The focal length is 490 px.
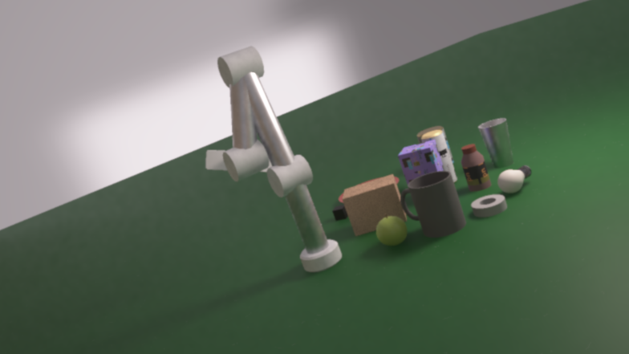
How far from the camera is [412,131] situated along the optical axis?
2.010 m

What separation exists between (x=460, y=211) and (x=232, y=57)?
52.6 cm

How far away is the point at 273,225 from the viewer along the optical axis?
142.3 centimetres

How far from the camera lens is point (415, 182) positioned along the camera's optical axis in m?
0.987

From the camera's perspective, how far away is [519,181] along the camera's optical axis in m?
0.994

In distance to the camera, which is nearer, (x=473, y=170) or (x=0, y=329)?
(x=473, y=170)

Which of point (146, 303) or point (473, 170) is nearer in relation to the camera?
point (473, 170)

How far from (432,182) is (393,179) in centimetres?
11.5

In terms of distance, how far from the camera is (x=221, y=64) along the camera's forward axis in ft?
3.100

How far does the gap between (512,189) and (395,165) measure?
0.598m

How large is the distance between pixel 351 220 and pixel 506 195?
0.329 meters

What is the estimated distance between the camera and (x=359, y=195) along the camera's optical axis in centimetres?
107.6

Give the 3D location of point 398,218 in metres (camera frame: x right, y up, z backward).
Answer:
(0.166, -0.082, -0.967)

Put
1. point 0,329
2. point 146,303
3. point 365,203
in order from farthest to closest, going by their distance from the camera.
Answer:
point 0,329, point 146,303, point 365,203

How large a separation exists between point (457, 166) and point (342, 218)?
1.159 ft

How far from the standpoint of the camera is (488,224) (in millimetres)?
916

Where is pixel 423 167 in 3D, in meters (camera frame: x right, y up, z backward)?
(0.250, 0.022, -1.131)

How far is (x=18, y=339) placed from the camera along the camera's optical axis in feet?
4.141

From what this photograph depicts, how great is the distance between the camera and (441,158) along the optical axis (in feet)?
3.890

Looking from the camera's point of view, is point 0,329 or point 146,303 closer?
point 146,303

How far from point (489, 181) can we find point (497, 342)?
0.571 metres

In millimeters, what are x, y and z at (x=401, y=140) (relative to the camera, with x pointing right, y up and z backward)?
(338, 140, -1910)

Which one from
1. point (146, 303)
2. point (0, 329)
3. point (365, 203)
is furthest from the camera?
point (0, 329)
